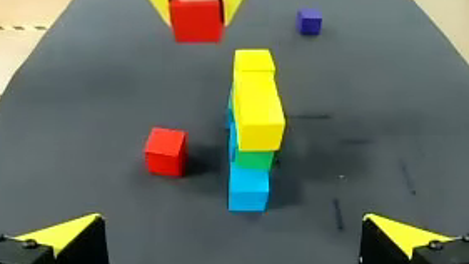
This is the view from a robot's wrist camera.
Please compare the yellow cube at pixel (259, 109) and the purple cube at pixel (307, 17) and say which is nearer to the camera.

That would be the yellow cube.

What is the depth value of the red cube at pixel (166, 146)?

Looks like 12 in.

Before the grasp: does the yellow cube at pixel (259, 109) fit within a 2 in grip aperture?

yes

